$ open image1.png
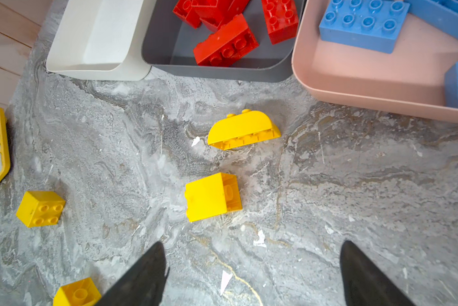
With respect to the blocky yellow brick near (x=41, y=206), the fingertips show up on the right side of the frame.
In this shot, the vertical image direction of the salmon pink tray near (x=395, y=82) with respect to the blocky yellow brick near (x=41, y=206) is up.
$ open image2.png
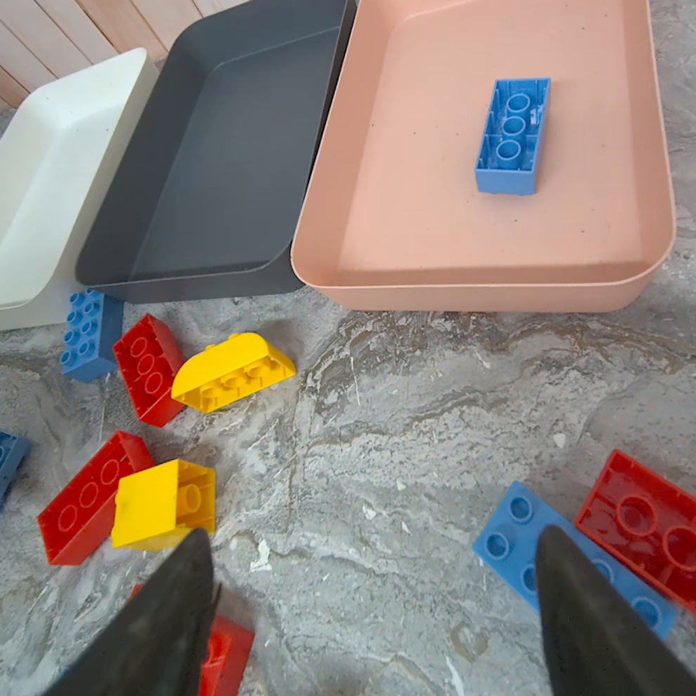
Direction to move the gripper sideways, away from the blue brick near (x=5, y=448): right.
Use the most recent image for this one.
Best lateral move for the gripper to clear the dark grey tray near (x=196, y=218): right.
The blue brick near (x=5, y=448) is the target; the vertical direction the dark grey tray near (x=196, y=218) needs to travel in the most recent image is down.
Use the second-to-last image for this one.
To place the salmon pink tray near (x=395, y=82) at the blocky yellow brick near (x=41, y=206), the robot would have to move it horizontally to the left in the image.
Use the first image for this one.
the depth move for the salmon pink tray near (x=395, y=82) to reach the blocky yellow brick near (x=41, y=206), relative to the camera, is farther
